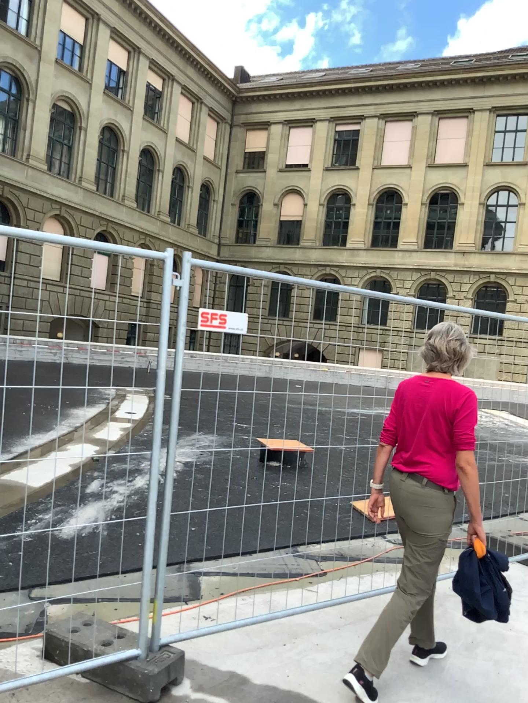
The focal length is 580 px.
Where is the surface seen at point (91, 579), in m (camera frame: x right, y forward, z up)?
(-1.06, 3.54, -1.40)

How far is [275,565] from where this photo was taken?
4164 mm

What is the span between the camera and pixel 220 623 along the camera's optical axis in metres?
3.16

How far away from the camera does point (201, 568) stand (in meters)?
3.93

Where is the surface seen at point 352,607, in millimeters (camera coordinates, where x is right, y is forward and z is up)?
(525, 3518, -1557)

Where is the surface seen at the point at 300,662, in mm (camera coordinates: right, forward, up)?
(174, 2934, -1576)

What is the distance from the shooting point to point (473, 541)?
106 inches

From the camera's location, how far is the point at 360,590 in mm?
3791

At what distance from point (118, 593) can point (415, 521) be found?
1.86 meters

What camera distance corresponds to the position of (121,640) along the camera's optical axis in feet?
9.05

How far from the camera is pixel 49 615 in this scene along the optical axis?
290 cm

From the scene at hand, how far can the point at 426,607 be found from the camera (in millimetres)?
2840

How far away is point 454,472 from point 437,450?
12 cm

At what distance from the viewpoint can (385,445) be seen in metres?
3.04
